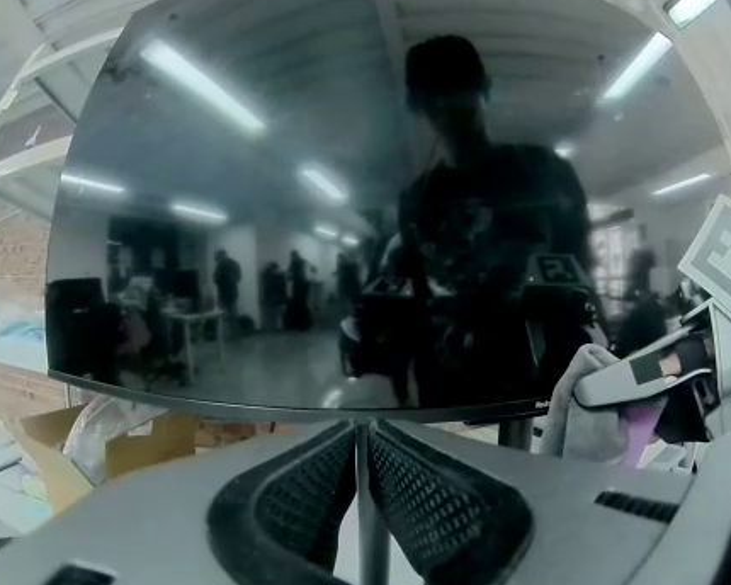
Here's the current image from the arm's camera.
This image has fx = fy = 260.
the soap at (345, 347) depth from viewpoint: No soap visible
which farther the spot at (546, 221) vs the spot at (175, 344): The spot at (175, 344)
estimated depth of the spot at (255, 99): 7.9 inches
TV screen (x, y): (328, 170)
